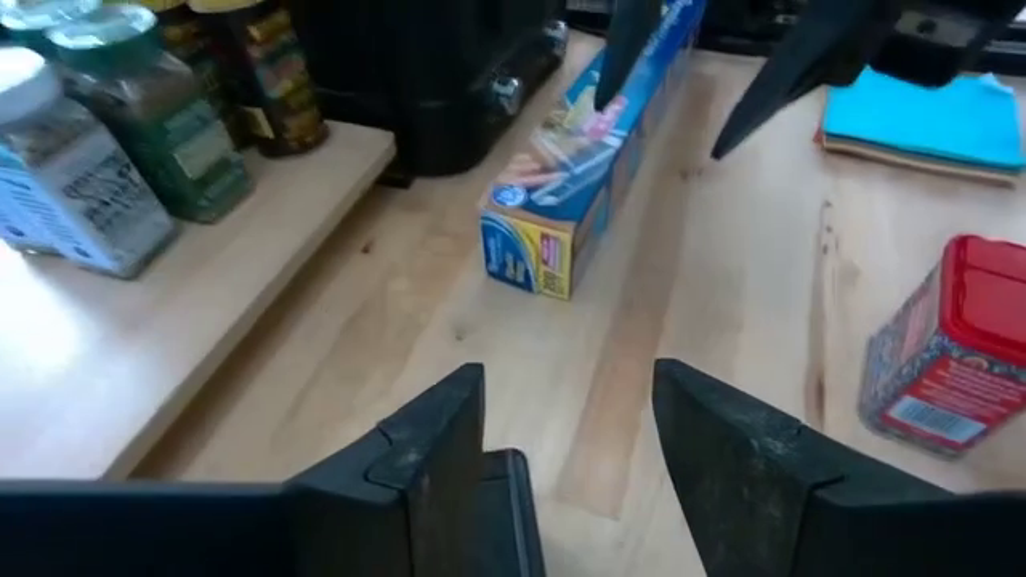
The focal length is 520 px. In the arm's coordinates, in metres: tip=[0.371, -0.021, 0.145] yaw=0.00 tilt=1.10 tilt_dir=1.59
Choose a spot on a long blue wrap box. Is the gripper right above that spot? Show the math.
Long blue wrap box: at (585, 153)
Spot straight below the gripper: below the image
Offset right in the image ≈ 0.029 m
Offset up in the image ≈ 0.219 m
Image right, in the arm's axes = (cos(yaw), sin(yaw)) = (cos(0.00), sin(0.00)) = (1.000, 0.000)
Image up, in the arm's axes = (-sin(yaw), cos(yaw)) = (0.000, 1.000)
Move = offset right × image right + offset up × image up = 0.029 × (1.000, 0.000) + 0.219 × (0.000, 1.000) = (0.029, 0.219) m
Goal = tip + move = (0.371, -0.021) + (0.029, 0.219) = (0.400, 0.198) m
Distance to move = √(0.029² + 0.219²) = 0.221 m
Lined up (within 0.02 m)? 0.221 ≥ 0.02, so no
